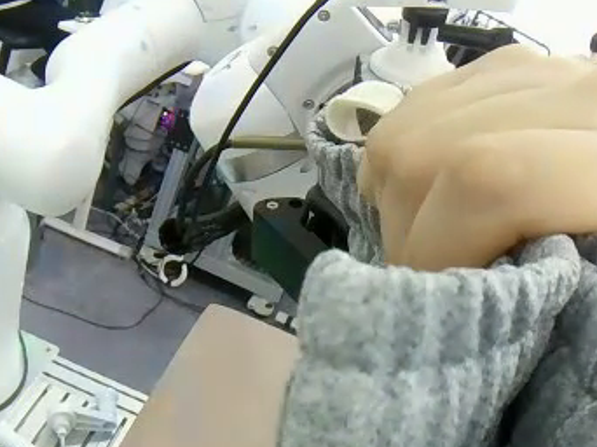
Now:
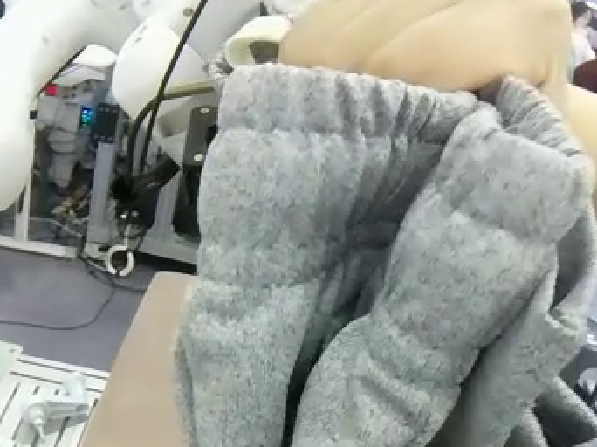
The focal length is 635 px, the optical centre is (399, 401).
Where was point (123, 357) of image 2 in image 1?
[160, 386]
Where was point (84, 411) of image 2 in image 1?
[111, 429]
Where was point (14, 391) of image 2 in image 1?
[43, 393]
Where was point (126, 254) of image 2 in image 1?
[180, 265]
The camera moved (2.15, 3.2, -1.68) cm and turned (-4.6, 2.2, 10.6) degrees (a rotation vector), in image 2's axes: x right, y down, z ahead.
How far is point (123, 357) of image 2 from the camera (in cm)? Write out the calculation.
Match in image 1: (160, 386)
Lens distortion: too large to triangulate
Depth by eye ~ 67.2 cm
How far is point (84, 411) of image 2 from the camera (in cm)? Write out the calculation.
Match in image 1: (111, 429)
Lens distortion: too large to triangulate
Depth by eye ~ 76.8 cm
